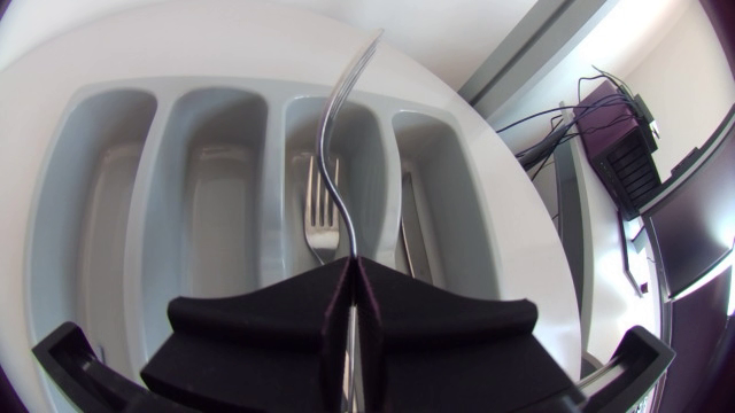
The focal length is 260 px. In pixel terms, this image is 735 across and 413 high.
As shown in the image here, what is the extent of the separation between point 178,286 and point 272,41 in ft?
0.831

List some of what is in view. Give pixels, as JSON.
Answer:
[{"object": "fork", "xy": [325, 129]}]

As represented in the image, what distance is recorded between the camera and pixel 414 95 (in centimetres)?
27.9

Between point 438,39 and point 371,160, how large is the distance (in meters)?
0.485

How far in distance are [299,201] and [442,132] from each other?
115mm

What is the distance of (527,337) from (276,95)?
0.491 ft

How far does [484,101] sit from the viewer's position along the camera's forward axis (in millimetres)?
327

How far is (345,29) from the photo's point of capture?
0.993 ft

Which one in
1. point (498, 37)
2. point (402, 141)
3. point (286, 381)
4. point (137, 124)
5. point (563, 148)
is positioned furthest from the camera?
point (563, 148)

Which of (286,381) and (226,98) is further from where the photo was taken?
(226,98)

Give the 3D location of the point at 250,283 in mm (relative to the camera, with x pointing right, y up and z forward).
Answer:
(-61, -52, 135)

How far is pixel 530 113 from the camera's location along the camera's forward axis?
2.234ft

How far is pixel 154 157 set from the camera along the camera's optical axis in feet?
0.311

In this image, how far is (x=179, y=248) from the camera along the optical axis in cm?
12.6

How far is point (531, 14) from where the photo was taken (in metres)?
0.215

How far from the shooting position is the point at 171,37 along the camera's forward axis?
0.650 feet

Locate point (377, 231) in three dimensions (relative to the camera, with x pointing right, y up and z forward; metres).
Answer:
(0.011, -0.022, 0.148)

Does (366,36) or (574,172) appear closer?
(366,36)
